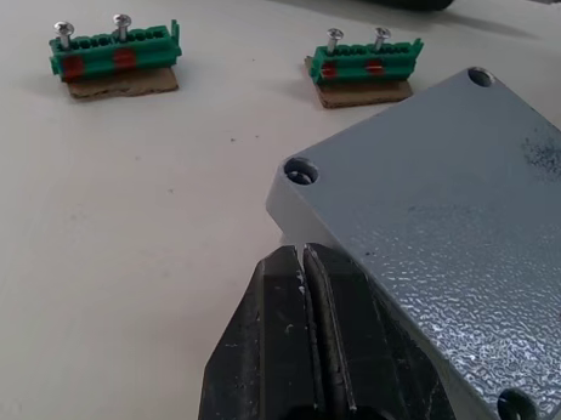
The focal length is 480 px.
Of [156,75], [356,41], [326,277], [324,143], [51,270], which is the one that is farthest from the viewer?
[356,41]

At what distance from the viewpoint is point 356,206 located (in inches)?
4.20

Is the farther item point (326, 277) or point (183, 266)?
point (183, 266)

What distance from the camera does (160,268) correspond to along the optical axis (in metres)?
0.146

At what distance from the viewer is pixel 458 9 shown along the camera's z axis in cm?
26.3

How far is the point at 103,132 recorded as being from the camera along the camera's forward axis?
0.172m

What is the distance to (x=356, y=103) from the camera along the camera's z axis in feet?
0.672

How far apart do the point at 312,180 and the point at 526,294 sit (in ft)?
0.169

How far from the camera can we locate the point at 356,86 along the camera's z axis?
0.207m

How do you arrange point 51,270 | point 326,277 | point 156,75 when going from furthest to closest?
point 156,75, point 51,270, point 326,277

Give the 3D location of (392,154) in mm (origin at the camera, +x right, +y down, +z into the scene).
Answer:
(27, -13, 118)

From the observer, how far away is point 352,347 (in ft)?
0.216

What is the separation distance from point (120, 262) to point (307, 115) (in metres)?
0.097

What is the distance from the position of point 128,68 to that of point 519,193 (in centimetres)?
14.1

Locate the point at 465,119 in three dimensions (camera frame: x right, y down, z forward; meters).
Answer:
(0.049, -0.024, 0.130)

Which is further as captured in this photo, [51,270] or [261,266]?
[51,270]

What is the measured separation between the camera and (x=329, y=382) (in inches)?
2.49

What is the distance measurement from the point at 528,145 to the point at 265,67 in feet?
0.380

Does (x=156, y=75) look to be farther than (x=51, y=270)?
Yes

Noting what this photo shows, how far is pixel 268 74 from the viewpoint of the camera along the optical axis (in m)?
0.206

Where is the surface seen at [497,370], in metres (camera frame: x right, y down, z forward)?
(0.041, 0.030, 0.090)

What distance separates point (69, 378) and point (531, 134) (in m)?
0.141
